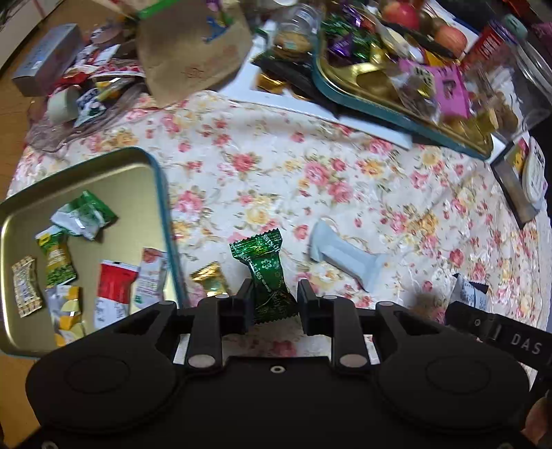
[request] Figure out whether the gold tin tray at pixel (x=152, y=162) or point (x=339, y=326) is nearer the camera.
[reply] Point (x=339, y=326)
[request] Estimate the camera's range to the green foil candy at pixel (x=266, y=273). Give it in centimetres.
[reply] 14.7 cm
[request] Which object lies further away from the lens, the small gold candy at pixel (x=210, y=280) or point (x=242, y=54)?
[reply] Point (x=242, y=54)
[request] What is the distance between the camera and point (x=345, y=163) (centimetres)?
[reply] 27.3 cm
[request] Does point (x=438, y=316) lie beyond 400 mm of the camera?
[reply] No
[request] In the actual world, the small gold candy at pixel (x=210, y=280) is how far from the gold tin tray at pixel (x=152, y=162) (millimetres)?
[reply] 136 mm
